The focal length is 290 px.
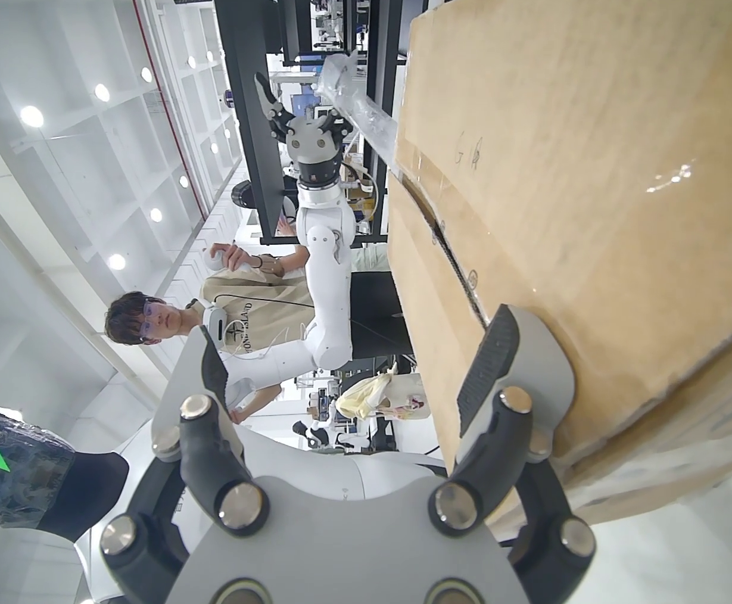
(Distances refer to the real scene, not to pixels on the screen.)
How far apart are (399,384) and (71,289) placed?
11.801ft

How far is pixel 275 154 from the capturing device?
35.60 inches

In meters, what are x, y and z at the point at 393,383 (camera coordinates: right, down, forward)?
(0.127, 0.421, 1.450)

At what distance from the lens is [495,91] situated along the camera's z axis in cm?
12.8

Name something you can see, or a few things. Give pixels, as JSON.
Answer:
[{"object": "tape", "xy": [360, 109]}]

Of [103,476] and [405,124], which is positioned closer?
[405,124]

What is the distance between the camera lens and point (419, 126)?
230 millimetres

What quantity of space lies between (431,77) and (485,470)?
241mm

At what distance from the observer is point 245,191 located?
5.544 ft

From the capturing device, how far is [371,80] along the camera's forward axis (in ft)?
2.838

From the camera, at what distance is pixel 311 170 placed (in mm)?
435

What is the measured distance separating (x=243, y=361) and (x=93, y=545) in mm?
359

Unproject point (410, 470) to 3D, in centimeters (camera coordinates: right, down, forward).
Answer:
(8.4, 33.6, 57.0)

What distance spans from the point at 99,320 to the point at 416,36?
415.9cm

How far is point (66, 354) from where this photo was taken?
2.899 m

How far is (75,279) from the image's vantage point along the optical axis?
2.815m

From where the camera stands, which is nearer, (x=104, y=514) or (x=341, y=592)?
(x=341, y=592)
